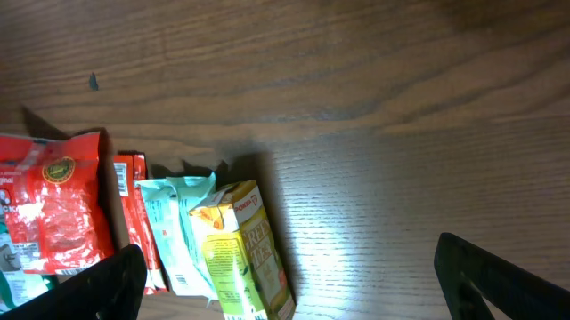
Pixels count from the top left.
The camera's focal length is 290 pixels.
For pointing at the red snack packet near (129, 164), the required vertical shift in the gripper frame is down.
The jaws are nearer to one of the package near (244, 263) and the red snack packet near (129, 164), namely the package.
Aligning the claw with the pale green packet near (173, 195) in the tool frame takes 9.6 centimeters left and 6.3 centimeters down.
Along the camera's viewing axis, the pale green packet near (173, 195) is 25.3 centimeters out.
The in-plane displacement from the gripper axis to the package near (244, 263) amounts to 2.8 centimeters left and 8.7 centimeters down.
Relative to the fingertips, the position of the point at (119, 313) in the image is lower.
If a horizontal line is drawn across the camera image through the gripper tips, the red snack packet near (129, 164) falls above it.
